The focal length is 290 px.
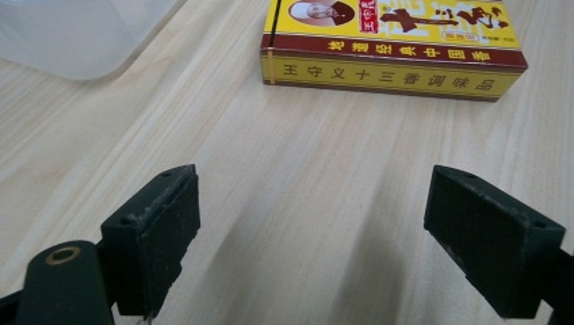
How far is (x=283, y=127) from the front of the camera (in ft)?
0.47

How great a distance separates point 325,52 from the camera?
0.13 metres

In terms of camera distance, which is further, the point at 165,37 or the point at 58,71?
the point at 165,37

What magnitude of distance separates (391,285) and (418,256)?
0.02 metres

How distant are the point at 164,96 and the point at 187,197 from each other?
0.09 meters

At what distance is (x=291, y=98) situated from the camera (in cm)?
15.2

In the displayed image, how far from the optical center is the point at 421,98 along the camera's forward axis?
151mm

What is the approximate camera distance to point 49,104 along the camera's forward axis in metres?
0.15

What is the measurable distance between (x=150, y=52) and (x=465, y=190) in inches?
6.81

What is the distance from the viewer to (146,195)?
73 millimetres

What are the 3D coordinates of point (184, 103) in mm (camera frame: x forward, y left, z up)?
(152, 53, 31)

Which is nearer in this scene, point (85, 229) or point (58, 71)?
point (85, 229)

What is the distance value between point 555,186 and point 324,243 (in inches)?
4.10

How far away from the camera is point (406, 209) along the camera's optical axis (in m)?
0.12

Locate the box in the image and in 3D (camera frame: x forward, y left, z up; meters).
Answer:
(393, 50), at (0.133, -0.048, 0.051)

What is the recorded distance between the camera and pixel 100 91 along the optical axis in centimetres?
15.7

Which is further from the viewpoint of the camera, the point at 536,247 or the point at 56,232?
the point at 56,232

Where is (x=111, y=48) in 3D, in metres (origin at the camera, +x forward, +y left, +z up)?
(0.147, 0.089, 0.058)
